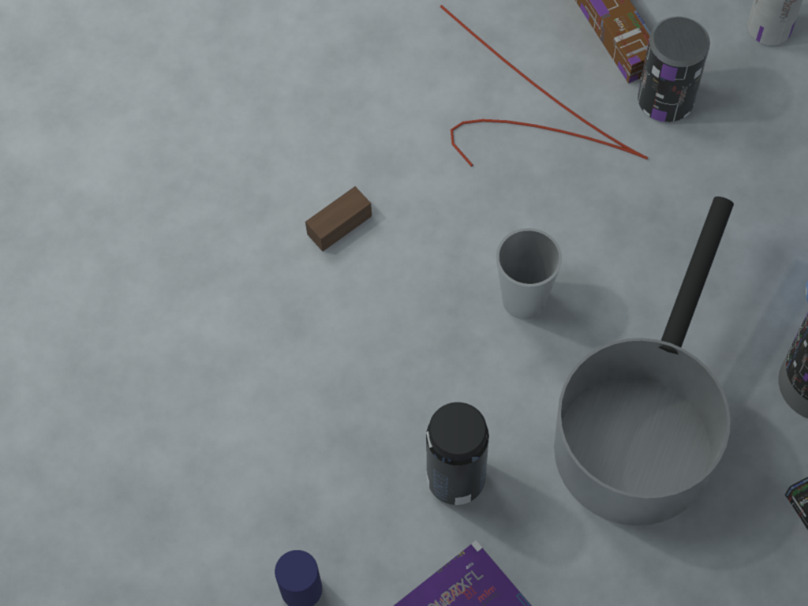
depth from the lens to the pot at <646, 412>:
1.68 metres.
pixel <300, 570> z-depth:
1.55 metres.
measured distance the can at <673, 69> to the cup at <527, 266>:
0.27 metres.
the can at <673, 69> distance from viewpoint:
1.73 metres.
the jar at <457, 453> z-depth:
1.51 metres.
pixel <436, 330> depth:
1.73 metres.
